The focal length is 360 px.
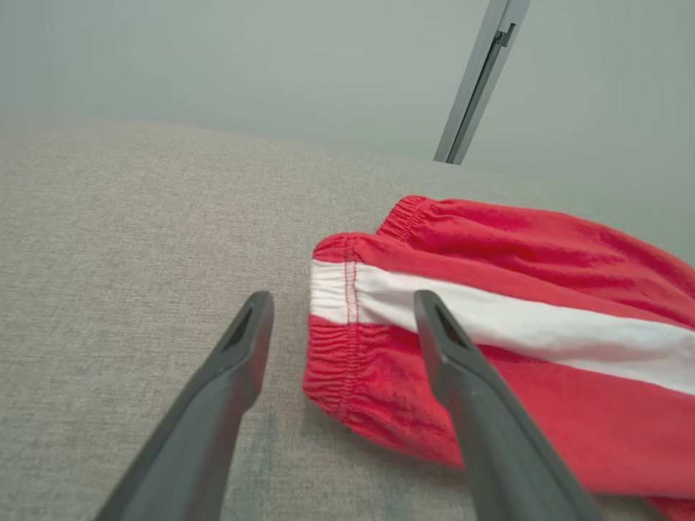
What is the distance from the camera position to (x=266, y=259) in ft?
0.705

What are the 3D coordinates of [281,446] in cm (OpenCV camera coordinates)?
(-2.6, 7.3, 13.6)

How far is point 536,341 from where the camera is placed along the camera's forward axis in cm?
14.1

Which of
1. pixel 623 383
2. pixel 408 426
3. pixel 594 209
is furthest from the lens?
pixel 594 209

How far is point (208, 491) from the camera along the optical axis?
0.061 meters

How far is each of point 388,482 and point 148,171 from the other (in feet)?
0.883

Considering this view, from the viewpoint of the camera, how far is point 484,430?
0.063 meters

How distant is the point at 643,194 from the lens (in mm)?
806

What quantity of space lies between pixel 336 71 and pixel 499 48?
0.284m

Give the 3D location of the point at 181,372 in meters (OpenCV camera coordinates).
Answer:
(-0.071, 0.048, 0.151)

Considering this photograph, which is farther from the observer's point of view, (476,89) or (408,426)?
(476,89)

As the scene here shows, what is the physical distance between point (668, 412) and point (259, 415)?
6.64 inches

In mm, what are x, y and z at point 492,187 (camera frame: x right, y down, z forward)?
(150, -75, 366)

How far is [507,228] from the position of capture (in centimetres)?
23.2

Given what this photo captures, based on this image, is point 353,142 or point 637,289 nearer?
point 637,289

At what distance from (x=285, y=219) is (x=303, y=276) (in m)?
0.059

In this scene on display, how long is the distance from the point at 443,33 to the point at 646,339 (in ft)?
1.955

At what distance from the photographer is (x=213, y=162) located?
0.308 meters

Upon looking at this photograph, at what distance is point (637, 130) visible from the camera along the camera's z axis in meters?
0.713

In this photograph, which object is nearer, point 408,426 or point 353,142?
point 408,426

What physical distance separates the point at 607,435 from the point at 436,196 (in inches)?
9.00

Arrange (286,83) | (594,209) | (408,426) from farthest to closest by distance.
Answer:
1. (286,83)
2. (594,209)
3. (408,426)

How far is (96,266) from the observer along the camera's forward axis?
0.618 feet
